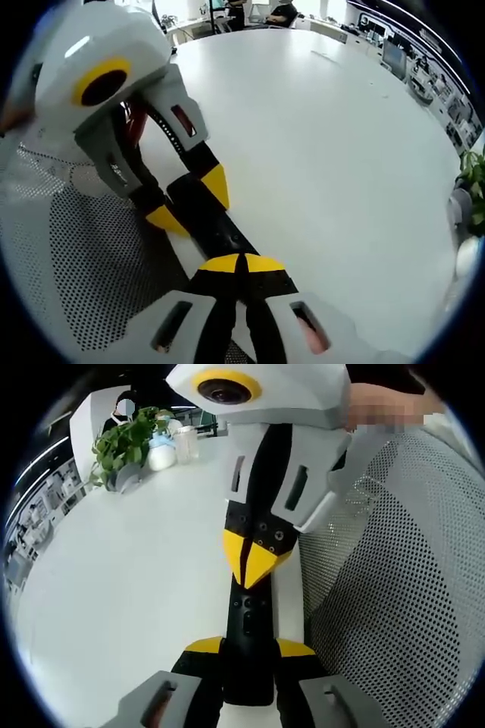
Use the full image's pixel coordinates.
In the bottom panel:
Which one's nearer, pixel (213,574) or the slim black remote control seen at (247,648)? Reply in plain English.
Going with the slim black remote control seen at (247,648).
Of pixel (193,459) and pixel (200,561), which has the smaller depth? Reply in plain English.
Pixel (200,561), by the look of it.
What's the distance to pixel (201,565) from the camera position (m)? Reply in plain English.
Roughly 0.180 metres from the viewpoint.
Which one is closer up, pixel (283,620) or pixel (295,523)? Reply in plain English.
Pixel (295,523) is closer to the camera.
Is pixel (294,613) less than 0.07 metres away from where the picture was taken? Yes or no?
No.
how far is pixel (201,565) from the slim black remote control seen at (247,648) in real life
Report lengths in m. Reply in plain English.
It comes to 0.110 metres.
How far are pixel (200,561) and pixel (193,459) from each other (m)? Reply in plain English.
0.476 metres
